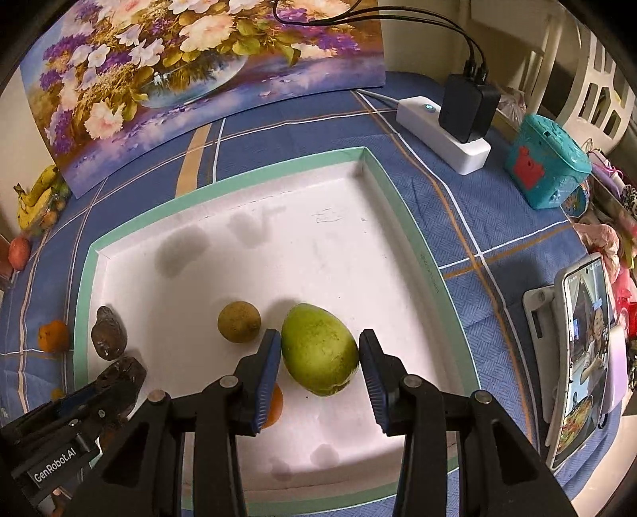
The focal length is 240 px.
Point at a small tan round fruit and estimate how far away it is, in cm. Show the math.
Location: (239, 321)
Edge pixels: (239, 300), (239, 343)
Span in the image = 343 − 300 = 43 px
True span ≈ 2.6 cm
Distance = focal length × true span / span in the image = 240 × 2.6 / 43 = 14.5 cm
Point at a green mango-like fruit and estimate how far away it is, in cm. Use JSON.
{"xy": [319, 350], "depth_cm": 10.3}
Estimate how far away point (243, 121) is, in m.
0.267
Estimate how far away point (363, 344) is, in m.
0.105
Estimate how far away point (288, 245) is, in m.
0.176
